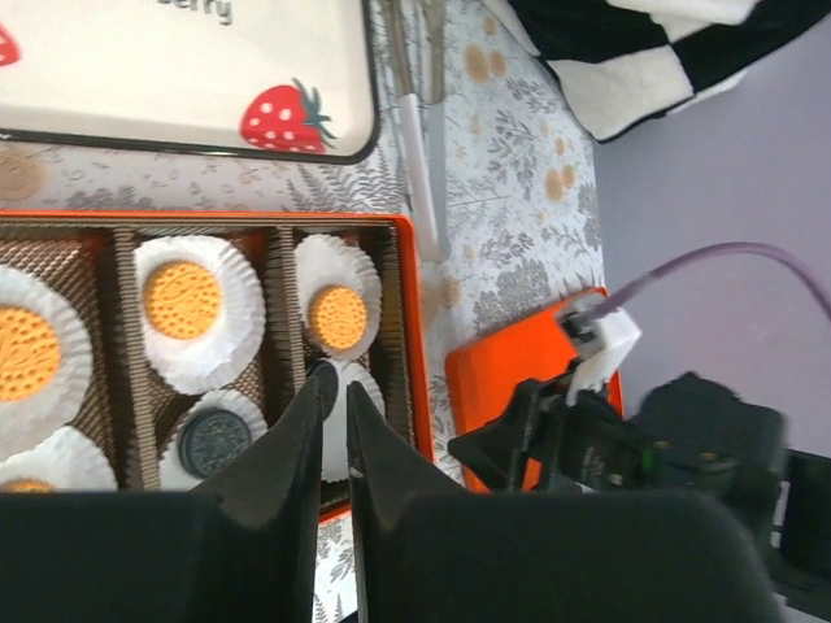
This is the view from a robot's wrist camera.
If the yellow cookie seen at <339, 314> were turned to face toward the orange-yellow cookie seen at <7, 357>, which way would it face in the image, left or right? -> left
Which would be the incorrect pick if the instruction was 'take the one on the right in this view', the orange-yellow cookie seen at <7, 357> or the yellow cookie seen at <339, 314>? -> the orange-yellow cookie
